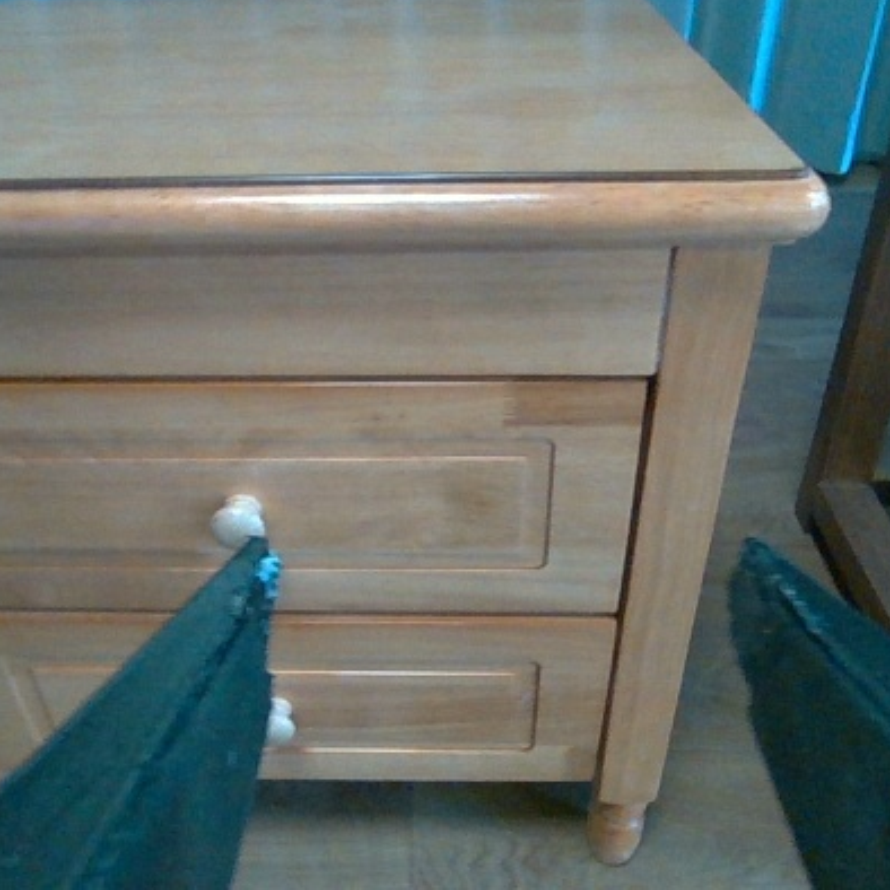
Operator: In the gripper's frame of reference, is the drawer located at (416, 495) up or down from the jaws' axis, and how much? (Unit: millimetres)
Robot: down by 197 mm
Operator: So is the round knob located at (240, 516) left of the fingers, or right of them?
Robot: left
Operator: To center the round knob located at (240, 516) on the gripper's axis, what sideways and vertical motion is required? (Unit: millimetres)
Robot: left by 88 mm, down by 198 mm
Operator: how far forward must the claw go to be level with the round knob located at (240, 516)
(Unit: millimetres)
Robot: 244 mm
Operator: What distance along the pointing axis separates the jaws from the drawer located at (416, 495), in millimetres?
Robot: 257 mm
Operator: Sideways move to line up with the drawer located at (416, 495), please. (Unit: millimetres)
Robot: left by 8 mm
